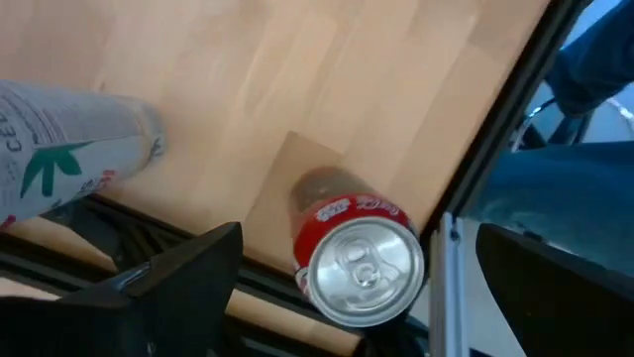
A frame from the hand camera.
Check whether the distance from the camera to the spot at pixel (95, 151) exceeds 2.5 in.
Yes
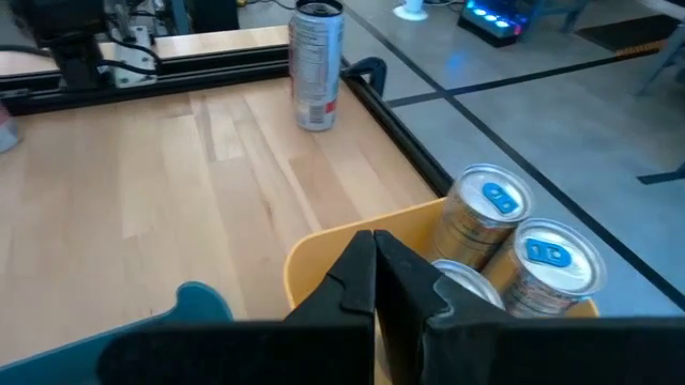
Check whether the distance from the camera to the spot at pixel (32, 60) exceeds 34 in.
No
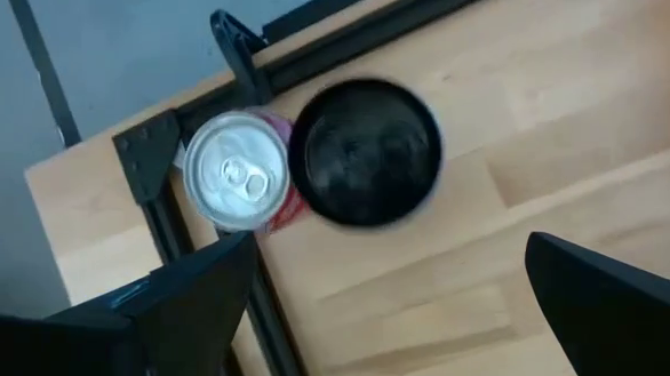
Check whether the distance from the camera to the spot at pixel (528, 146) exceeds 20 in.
No
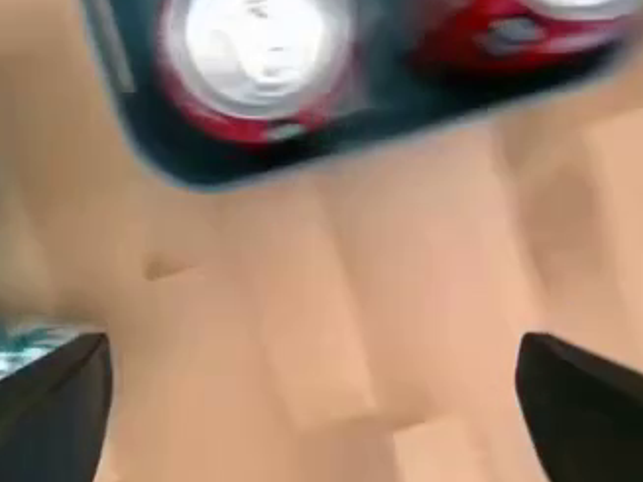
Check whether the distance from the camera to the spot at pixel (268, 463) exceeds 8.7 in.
Yes
